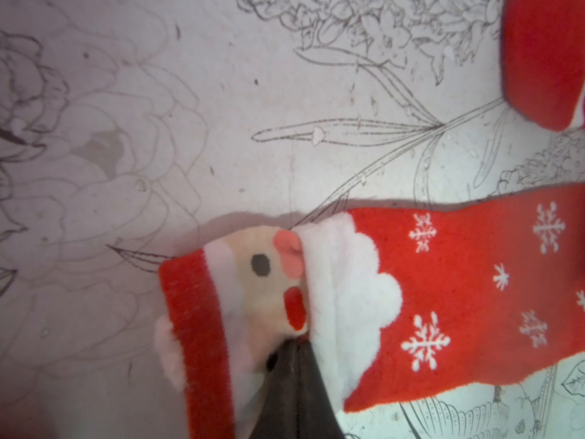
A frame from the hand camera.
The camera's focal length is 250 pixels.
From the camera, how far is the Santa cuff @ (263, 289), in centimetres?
8.3 centimetres
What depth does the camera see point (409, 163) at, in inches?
4.1 inches
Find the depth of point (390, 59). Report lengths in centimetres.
9.5 centimetres
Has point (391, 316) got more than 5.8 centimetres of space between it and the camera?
yes
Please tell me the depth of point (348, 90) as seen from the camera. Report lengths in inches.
3.6 inches
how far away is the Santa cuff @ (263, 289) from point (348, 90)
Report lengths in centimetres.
7.5 centimetres
